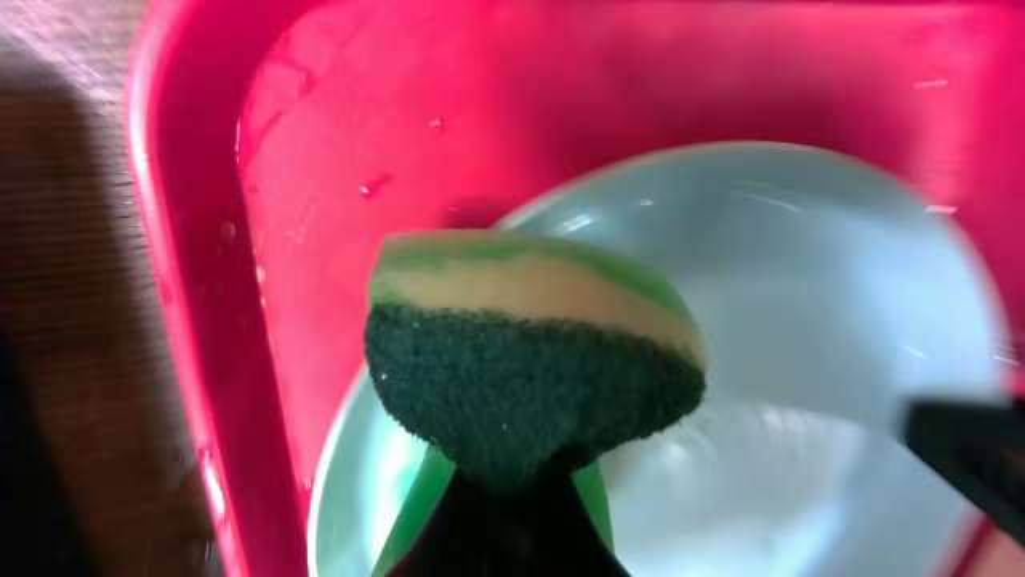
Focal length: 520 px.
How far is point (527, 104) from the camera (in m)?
0.12
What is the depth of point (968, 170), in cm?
15.0
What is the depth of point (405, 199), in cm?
11.6
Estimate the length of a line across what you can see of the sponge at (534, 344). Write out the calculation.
Real span ≈ 3.8 cm
Opposite edges: (534, 238), (534, 476)
Span in pixels = 476 − 238 = 238 px
